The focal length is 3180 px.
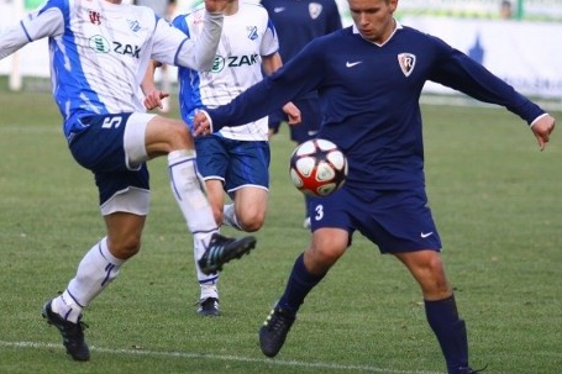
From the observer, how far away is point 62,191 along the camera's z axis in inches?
1247

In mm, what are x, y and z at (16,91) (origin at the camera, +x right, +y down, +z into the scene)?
(-4865, -1750, 58543)

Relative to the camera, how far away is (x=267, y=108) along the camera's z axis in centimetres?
1537

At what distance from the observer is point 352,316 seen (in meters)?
19.3

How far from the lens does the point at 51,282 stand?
20844 mm

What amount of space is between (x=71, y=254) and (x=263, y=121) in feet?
10.6

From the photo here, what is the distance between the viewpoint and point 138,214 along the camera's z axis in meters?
16.2

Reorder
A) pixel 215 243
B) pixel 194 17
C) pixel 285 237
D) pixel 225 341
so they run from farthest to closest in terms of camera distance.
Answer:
pixel 285 237, pixel 194 17, pixel 225 341, pixel 215 243

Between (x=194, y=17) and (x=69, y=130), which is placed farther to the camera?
(x=194, y=17)

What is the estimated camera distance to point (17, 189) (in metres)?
31.7

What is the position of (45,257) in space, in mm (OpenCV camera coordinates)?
(-1712, 511, 23093)

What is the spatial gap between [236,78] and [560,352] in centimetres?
431

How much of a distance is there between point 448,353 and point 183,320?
3.91 meters

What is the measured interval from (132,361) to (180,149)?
5.57 ft

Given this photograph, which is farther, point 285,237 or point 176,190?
point 285,237

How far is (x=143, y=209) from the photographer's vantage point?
16.3m

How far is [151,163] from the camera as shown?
39.2 m

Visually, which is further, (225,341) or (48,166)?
(48,166)

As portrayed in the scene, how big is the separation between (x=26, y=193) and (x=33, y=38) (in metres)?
15.2

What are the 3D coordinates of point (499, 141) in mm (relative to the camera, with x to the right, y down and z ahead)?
(3190, -667, 46441)

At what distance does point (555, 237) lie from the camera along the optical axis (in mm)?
27571

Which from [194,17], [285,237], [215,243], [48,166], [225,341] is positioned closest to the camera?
[215,243]

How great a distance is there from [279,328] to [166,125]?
5.65 feet
